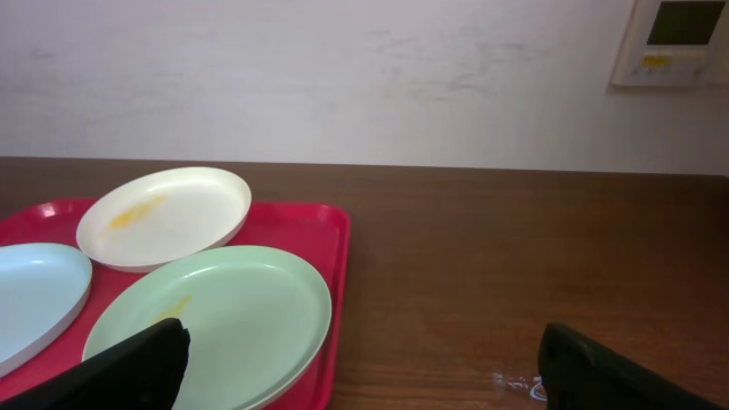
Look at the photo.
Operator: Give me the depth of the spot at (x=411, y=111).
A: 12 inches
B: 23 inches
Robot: B
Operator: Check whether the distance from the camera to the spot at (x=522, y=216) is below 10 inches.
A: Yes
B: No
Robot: B
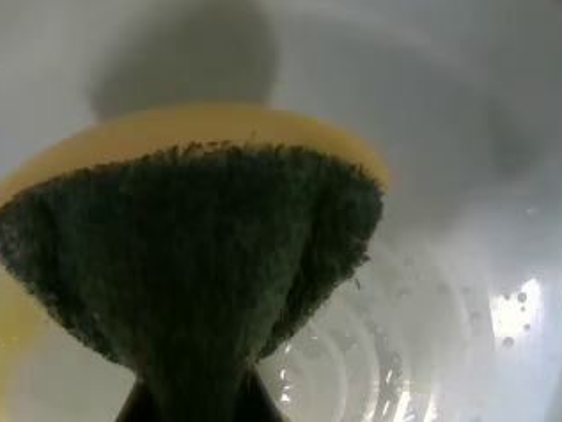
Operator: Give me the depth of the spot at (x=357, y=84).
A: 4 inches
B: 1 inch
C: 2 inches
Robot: A
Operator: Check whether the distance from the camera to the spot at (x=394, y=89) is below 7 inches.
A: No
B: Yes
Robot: B
